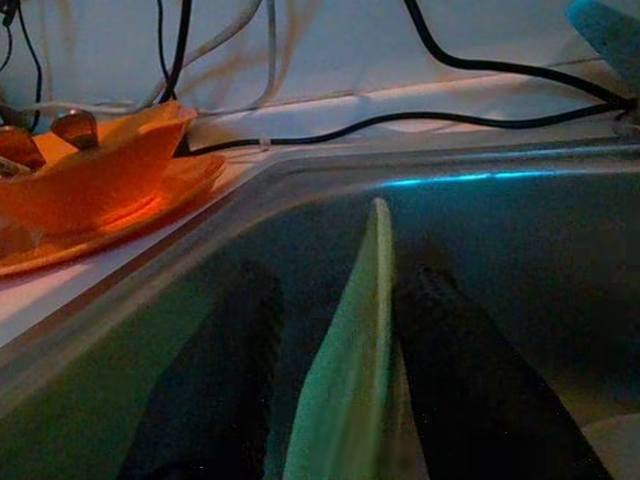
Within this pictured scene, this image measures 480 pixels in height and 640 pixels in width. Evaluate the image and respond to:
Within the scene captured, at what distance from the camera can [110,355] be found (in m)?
0.194

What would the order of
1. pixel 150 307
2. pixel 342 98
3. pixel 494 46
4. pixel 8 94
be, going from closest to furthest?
pixel 150 307
pixel 494 46
pixel 342 98
pixel 8 94

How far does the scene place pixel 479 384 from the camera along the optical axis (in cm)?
6.4

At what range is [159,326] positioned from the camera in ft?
0.712

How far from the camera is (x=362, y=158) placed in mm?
327

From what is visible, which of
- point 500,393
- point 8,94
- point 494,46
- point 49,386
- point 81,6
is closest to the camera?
point 500,393

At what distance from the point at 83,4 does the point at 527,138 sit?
17.75 inches

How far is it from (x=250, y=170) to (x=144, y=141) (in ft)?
0.344

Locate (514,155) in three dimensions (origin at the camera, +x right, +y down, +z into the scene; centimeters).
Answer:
(11.8, -5.2, 27.0)

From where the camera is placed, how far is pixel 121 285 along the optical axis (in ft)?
0.732

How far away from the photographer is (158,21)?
0.416 metres

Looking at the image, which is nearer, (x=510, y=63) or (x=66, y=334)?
(x=66, y=334)

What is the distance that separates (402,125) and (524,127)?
92mm

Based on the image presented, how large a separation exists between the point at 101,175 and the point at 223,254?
0.303 feet

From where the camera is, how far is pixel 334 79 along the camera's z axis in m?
0.385

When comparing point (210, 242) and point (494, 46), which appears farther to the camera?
point (494, 46)

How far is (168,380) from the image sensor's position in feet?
0.218

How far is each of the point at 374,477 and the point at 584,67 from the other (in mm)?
304

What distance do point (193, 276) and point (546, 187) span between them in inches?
8.17

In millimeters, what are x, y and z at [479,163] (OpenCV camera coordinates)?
(99, -48, 276)

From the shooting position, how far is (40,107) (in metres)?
0.545

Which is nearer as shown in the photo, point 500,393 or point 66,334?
point 500,393

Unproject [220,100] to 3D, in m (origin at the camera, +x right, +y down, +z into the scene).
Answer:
(-0.099, -0.140, 0.439)
